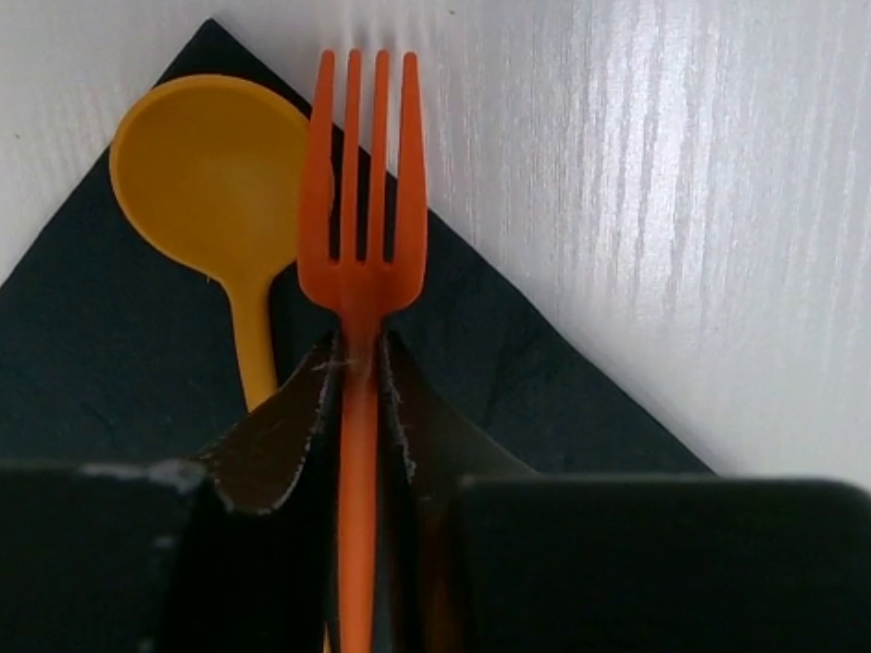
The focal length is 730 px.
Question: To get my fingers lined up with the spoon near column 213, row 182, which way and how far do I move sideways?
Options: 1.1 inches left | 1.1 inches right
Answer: 1.1 inches left

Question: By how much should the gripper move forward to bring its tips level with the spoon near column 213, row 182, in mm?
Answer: 18 millimetres.

